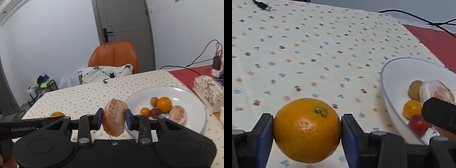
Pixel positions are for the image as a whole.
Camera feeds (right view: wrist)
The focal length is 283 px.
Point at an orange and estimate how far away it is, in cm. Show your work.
Pixel: (307, 129)
Endpoints: (306, 97), (306, 163)
Size in pixels = 163 − 97 = 66 px
True size ≈ 3.4 cm
Depth = focal length × true size / size in pixels = 283 × 3.4 / 66 = 14.6 cm
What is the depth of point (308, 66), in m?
0.357
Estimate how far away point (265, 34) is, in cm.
39.2
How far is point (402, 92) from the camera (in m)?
0.348
